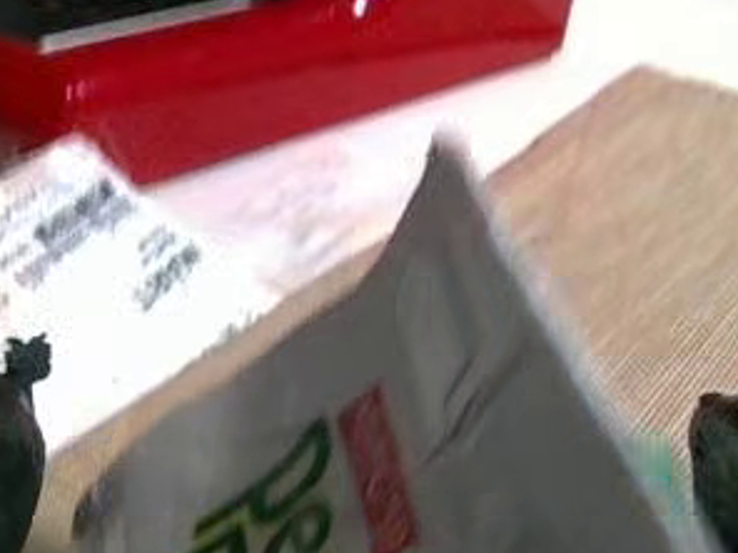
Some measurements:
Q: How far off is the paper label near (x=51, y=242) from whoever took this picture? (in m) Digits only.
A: 0.240
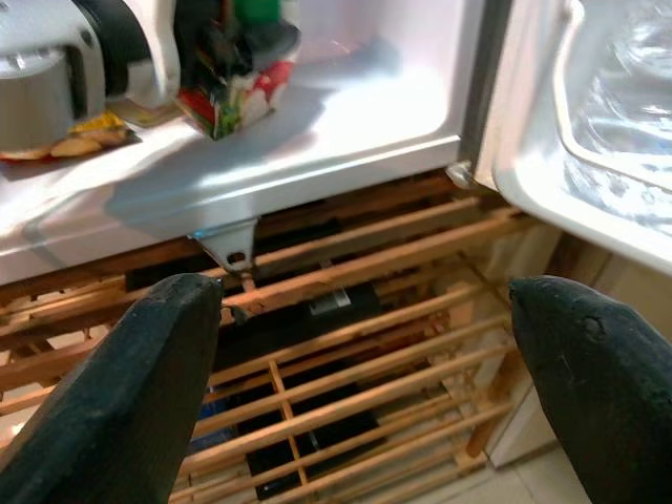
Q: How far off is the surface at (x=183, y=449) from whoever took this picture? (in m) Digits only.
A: 0.076
